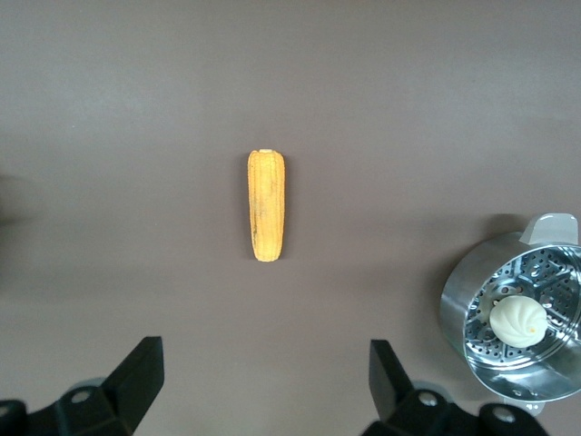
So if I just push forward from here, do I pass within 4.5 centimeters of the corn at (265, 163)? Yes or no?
no
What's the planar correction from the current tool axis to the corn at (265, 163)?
left: 0.9 inches, then up: 3.9 inches
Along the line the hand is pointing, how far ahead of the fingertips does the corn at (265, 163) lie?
roughly 12.3 inches
